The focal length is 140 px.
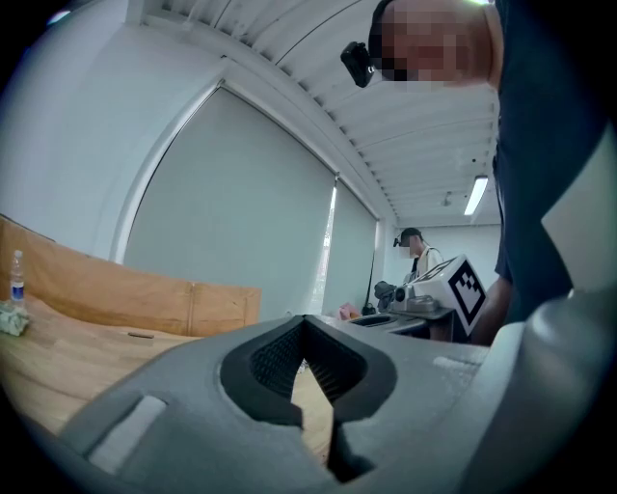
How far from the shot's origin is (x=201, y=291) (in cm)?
65.3

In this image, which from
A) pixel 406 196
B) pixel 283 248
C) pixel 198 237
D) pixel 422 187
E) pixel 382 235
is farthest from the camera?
pixel 382 235

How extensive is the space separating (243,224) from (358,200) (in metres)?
2.190

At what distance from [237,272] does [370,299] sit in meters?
2.913

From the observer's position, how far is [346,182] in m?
2.187

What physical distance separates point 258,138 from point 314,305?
1919 millimetres

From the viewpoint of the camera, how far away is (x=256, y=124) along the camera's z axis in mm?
1115

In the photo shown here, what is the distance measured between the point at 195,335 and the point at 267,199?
113.6 cm

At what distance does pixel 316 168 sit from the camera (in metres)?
1.740

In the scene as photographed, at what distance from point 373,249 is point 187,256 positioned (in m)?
3.286

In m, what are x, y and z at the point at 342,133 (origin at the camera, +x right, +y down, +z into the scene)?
(0.478, -1.538, 1.674)

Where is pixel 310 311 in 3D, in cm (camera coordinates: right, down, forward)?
(3.7, 79.1, 166.5)

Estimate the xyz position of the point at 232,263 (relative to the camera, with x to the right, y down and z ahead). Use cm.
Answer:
(-56.6, 13.7, 102.2)

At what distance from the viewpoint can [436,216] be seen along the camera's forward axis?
3070mm

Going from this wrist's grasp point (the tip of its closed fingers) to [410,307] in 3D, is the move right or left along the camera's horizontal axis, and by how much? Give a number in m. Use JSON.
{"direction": "right", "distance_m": 0.110}

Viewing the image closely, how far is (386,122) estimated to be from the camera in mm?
1368

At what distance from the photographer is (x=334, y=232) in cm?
198.4

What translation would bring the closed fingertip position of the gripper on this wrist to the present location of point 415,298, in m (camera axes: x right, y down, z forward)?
(0.118, 0.008, 0.031)

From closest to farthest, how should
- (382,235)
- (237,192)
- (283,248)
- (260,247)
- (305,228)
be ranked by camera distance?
1. (237,192)
2. (260,247)
3. (283,248)
4. (305,228)
5. (382,235)

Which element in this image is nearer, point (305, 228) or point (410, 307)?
point (410, 307)

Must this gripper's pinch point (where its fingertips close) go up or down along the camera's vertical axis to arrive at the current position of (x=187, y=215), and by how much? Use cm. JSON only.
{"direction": "up", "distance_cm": 25.0}

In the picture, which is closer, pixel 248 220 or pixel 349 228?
pixel 248 220

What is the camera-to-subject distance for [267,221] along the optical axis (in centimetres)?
125.1

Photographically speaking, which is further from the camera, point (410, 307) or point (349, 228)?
point (349, 228)

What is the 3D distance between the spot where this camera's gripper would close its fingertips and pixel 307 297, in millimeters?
1599

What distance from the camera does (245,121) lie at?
3.369ft

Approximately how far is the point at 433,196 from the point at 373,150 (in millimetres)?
1769
